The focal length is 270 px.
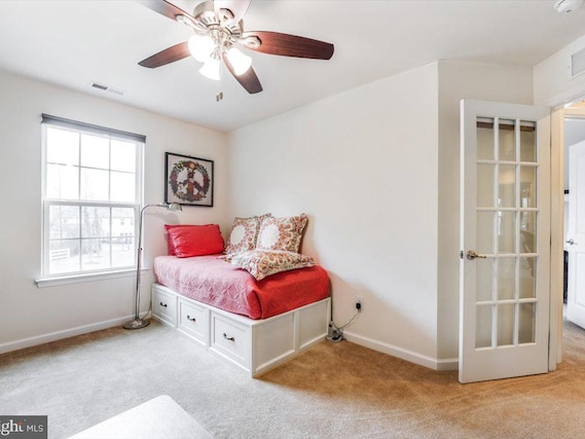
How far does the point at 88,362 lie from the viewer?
2232 mm

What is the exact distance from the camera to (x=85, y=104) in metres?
2.83

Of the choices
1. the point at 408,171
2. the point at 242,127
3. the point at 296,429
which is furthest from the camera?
the point at 242,127

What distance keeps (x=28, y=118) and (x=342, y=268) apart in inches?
126

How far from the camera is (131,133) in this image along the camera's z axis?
3110mm

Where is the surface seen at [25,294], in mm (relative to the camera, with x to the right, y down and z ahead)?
(-2388, 674, 2516)

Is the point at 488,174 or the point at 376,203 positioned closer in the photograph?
the point at 488,174

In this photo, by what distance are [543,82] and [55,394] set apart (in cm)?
416

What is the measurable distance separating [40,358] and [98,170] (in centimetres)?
181

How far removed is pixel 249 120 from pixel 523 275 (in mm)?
3255

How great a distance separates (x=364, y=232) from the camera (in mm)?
2456

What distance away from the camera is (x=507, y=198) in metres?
1.95

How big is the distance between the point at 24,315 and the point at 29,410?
46.4 inches

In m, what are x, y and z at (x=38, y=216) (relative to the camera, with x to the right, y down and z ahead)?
(-2.35, -0.03, 2.60)

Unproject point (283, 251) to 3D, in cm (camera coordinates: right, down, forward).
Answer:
(-8, 32, 270)

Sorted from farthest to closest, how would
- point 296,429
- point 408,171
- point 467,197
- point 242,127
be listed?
1. point 242,127
2. point 408,171
3. point 467,197
4. point 296,429

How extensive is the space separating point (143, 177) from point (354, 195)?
2463 mm

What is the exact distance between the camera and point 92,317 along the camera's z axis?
2859 millimetres

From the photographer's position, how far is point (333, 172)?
269cm

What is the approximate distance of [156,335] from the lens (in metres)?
2.72

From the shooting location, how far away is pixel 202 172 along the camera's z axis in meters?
3.73

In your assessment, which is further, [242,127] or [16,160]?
[242,127]

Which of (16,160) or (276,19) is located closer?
(276,19)
